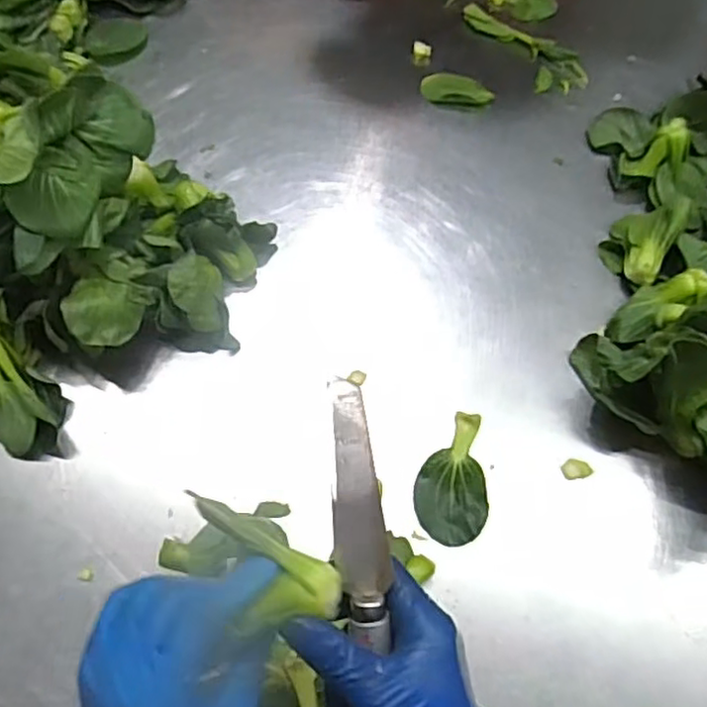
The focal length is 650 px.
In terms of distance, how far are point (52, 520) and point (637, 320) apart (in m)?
0.484

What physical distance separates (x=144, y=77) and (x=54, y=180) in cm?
26.9

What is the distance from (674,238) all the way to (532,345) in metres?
0.153

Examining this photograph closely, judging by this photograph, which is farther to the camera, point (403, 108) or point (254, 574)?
point (403, 108)

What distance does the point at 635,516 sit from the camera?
49.4 cm

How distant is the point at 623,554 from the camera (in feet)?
1.583

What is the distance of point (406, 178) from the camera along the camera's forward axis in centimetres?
62.1

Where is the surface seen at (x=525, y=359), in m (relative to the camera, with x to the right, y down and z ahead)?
(0.146, 0.005, 0.556)

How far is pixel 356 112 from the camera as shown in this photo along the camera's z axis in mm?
657

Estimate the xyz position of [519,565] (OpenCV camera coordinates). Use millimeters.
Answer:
(122, 156, 479)

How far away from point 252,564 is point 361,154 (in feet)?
1.454

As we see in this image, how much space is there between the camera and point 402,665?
0.962 feet

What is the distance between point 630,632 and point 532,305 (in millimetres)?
268

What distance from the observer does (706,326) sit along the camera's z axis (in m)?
0.468

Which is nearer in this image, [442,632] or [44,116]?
[442,632]

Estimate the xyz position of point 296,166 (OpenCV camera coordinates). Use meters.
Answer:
(-0.055, -0.179, 0.626)

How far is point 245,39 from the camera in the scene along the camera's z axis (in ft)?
2.277

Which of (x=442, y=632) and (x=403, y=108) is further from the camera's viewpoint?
(x=403, y=108)

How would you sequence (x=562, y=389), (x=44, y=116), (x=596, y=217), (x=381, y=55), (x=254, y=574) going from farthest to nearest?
1. (x=381, y=55)
2. (x=596, y=217)
3. (x=562, y=389)
4. (x=44, y=116)
5. (x=254, y=574)

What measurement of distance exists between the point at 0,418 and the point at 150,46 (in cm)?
42.5

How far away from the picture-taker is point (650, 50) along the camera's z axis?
2.292ft

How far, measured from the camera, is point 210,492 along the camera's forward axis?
1.648 feet

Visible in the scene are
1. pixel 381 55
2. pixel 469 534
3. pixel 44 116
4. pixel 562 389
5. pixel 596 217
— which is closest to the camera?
pixel 44 116
